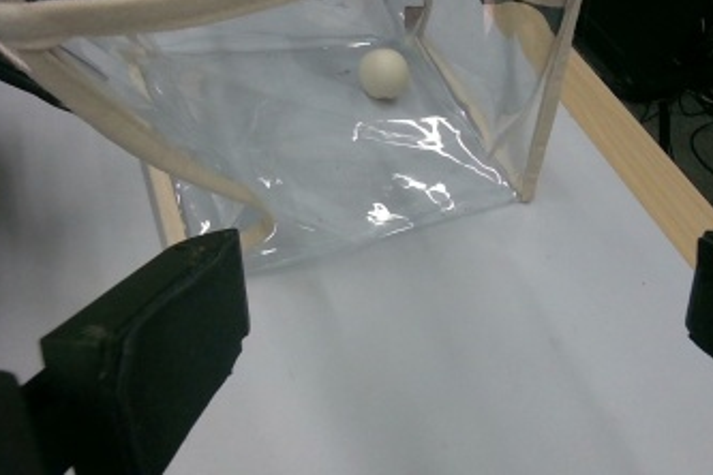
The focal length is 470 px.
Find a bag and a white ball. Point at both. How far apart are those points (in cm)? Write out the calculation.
Bag: at (332, 88), depth ≈ 38.3 cm
White ball: at (382, 65), depth ≈ 36.8 cm
Gap across the image ≈ 4.4 cm
Depth gap = 38.3 - 36.8 = 1.5 cm
Straight-line distance = sqrt(gap across the image^2 + depth gap^2) = sqrt(4.4^2 + 1.5^2) = 4.6 cm
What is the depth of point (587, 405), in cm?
27.5
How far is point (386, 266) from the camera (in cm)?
30.0
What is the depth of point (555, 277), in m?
0.32
